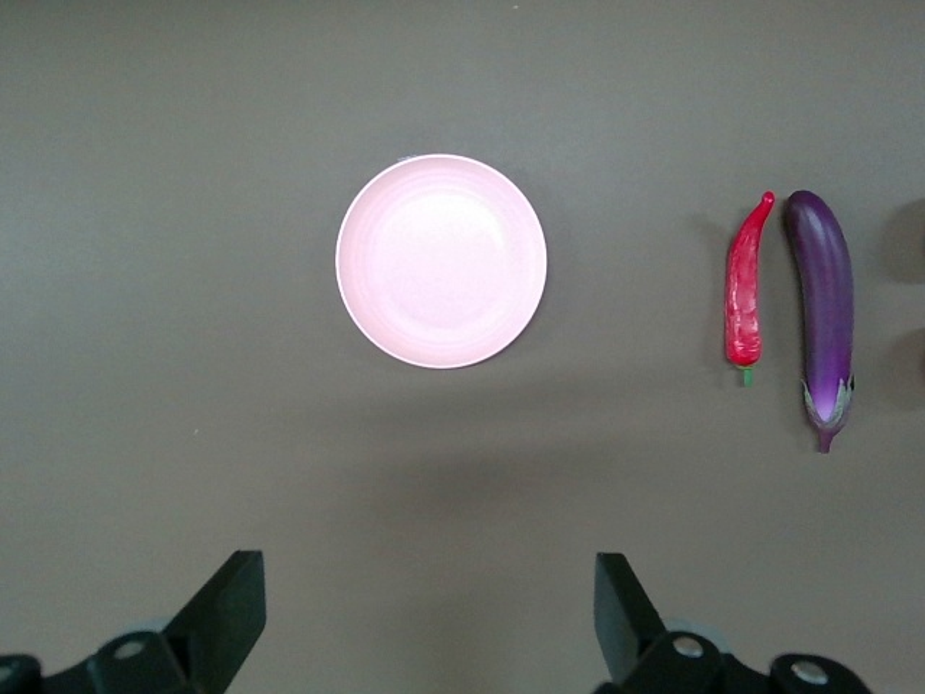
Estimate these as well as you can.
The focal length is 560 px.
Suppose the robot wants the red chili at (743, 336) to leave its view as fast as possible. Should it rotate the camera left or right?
left
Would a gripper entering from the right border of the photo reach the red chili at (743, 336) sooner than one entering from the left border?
yes
